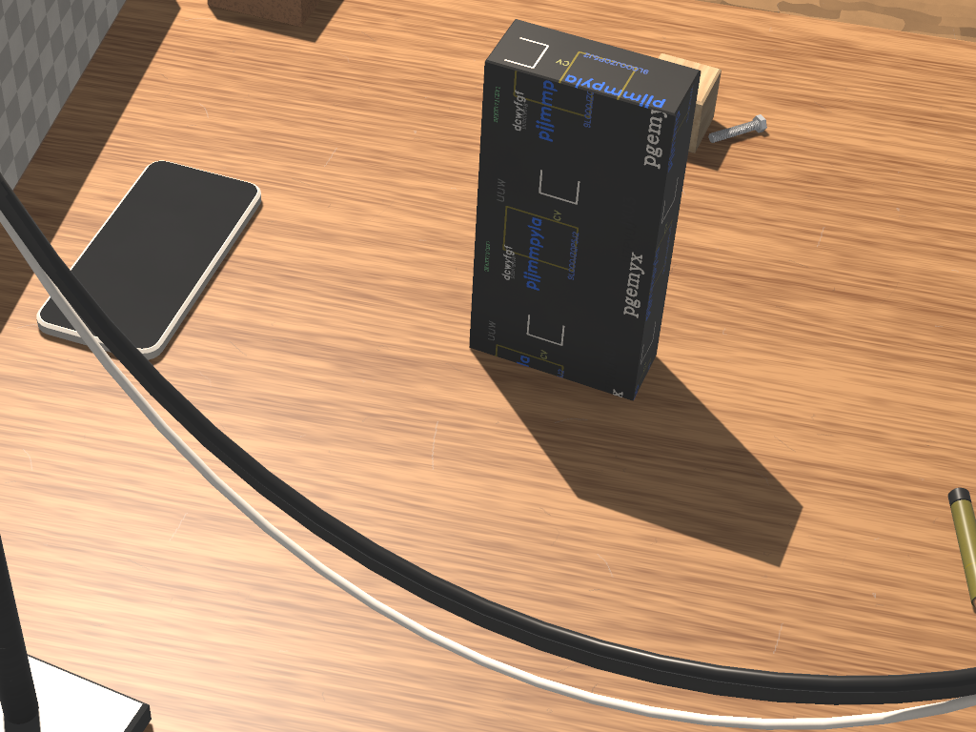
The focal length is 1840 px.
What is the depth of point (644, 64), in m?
0.844
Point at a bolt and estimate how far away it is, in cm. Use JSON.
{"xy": [740, 129], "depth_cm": 110.5}
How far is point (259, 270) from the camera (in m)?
1.008
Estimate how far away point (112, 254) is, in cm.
99.9
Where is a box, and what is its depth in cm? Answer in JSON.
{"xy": [578, 204], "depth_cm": 87.6}
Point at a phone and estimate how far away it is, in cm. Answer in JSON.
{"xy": [157, 253], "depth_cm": 100.2}
